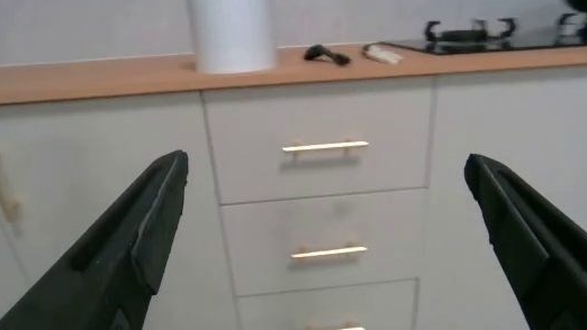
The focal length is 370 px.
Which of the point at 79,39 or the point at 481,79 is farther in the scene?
the point at 79,39

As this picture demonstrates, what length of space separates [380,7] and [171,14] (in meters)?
0.630

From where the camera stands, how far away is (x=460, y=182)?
2.392 ft

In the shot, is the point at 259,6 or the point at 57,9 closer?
the point at 259,6

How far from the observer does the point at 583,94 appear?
0.679 m

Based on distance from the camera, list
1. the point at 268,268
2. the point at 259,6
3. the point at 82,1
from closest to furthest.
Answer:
the point at 259,6 → the point at 268,268 → the point at 82,1

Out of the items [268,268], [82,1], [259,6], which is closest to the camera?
[259,6]

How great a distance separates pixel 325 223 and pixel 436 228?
0.240m

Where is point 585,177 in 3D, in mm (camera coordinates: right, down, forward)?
(618, 27, 762)

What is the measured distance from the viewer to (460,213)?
0.759m

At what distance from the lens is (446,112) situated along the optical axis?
66.8cm

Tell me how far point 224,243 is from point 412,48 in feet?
2.017

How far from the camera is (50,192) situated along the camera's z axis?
0.669 m

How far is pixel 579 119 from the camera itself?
701 mm

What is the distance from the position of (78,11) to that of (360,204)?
0.984 m

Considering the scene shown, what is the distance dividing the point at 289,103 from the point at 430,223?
39.2 centimetres

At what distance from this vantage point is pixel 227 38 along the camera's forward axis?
1.931 feet

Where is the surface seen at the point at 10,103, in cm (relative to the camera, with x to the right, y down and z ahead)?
(-45.0, -9.7, 59.7)

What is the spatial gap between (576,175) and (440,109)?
0.362 metres

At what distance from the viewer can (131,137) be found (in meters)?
0.640

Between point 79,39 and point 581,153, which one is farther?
point 79,39

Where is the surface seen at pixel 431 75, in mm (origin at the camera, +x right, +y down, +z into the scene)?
(239, -155, 637)

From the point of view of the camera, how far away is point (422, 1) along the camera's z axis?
114.3 centimetres
